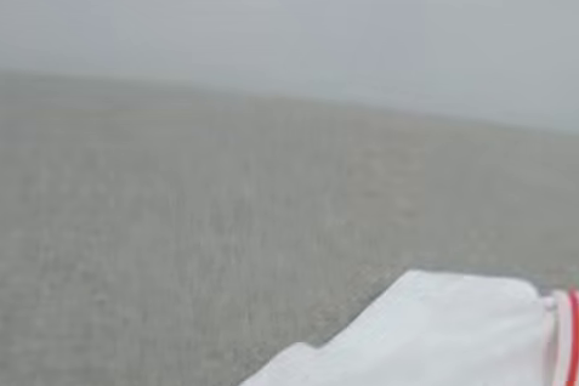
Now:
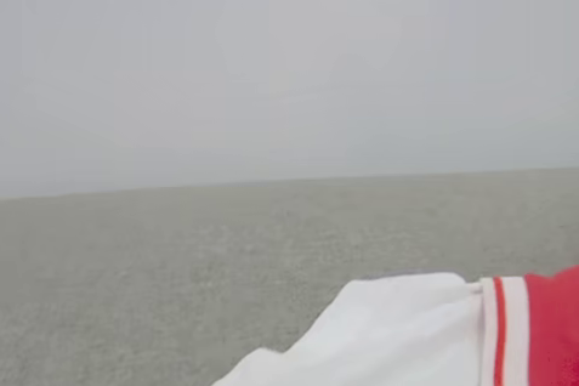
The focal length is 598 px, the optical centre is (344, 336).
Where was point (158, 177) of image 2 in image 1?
[162, 68]
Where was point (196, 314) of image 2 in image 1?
[215, 277]
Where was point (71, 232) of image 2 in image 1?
[64, 137]
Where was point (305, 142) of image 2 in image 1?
[335, 54]
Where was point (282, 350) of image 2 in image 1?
[319, 343]
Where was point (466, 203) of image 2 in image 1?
[524, 176]
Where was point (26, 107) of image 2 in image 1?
out of view
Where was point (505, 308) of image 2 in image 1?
out of view
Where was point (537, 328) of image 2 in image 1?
out of view
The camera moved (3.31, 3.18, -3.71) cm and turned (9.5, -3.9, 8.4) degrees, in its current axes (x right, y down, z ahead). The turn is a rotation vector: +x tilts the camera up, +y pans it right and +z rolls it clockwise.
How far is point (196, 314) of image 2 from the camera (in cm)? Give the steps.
Match in image 1: (215, 277)
Lens distortion: small
Without the rotation = (215, 277) rotated by (-9.5, 3.9, -8.4) degrees = (257, 392)
Parallax in y = 392 − 314 = 78 px
Pixels from centre = 392 − 336 = 56 px
Depth = (focal length × move down − pixels from centre × move ahead) ÷ parallax = (598 × 3.18 − 56 × (-3.71)) ÷ 78 = (1901.64 − (-207.76)) ÷ 78 = 2109.4 ÷ 78 = 27.0 cm
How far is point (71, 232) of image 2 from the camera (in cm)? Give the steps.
Match in image 1: (64, 137)
Lens distortion: small
Without the rotation = (64, 137) rotated by (-9.5, 3.9, -8.4) degrees = (103, 283)
Parallax in y = 283 − 232 = 51 px
Pixels from centre = 283 − 336 = -53 px
Depth = (focal length × move down − pixels from centre × move ahead) ÷ parallax = (598 × 3.18 − (-53) × (-3.71)) ÷ 51 = (1901.64 − 196.63) ÷ 51 = 1705.01 ÷ 51 = 33.4 cm
